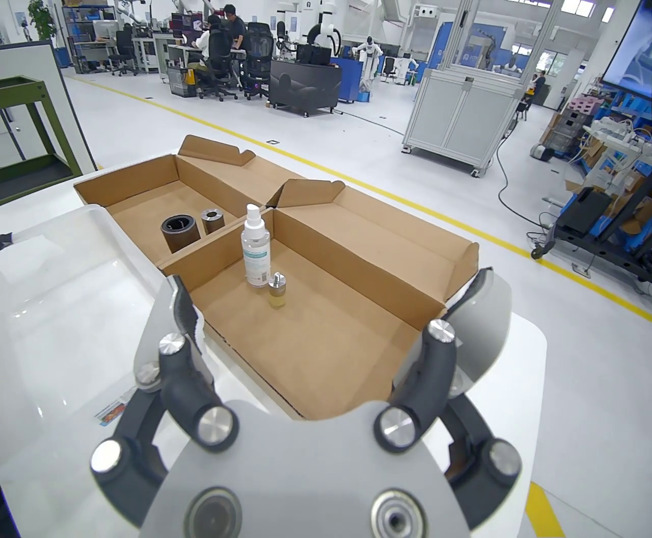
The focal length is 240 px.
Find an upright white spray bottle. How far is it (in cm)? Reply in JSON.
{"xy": [255, 249], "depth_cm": 34.4}
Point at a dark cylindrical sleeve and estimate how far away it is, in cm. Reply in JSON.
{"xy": [180, 233], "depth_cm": 37.2}
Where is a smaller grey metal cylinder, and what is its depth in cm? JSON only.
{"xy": [212, 220], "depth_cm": 43.1}
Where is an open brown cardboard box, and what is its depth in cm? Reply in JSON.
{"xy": [408, 286], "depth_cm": 34.5}
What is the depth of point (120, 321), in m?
0.337
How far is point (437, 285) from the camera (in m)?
0.364
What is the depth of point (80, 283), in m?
0.372
